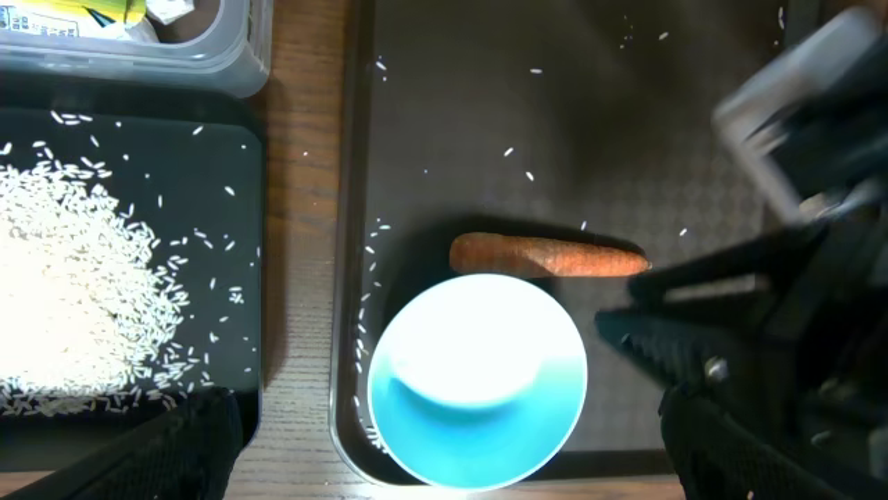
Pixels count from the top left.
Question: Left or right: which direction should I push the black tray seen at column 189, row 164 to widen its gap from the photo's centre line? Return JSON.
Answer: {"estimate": "left"}

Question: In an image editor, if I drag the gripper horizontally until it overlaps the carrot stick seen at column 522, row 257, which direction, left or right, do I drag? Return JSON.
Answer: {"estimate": "right"}

